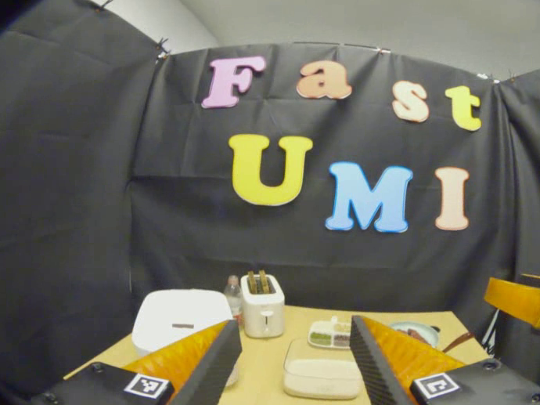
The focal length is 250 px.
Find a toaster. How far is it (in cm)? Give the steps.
Location: (261, 309)
Opposite edges: (241, 305), (284, 303)
Size in pixels = sqrt((284 - 241)^2 + (305 - 303)^2) = 43 px
True size: about 13.6 cm
Distance = focal length * true size / size in pixels = 250 * 13.6 / 43 = 79.1 cm
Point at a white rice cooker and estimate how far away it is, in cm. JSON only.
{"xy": [178, 316], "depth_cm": 54.1}
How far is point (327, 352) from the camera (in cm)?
68.0
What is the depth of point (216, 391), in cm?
8.6
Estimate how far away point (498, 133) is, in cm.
83.0
